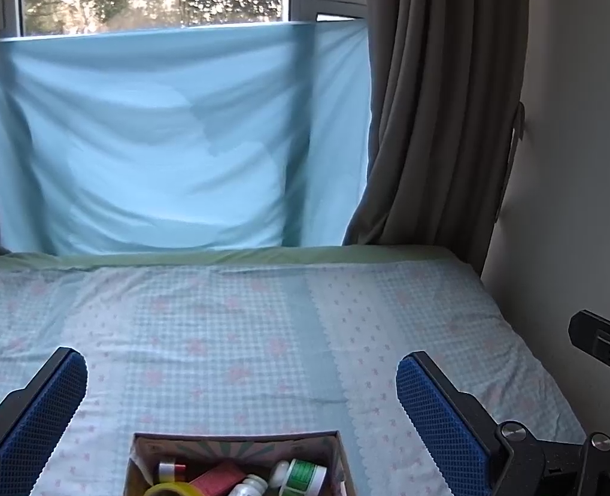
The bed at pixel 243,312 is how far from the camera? The camera is 83.1 cm from the bed at pixel 243,312.
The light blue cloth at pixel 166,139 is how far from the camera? The camera is 101.5 cm from the light blue cloth at pixel 166,139.
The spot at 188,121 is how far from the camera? The camera is 100.5 cm from the spot at 188,121.
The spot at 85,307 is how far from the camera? The camera is 76.7 cm from the spot at 85,307.
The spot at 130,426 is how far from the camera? The camera is 54.8 cm from the spot at 130,426.
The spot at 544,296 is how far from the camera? The camera is 91.5 cm from the spot at 544,296.
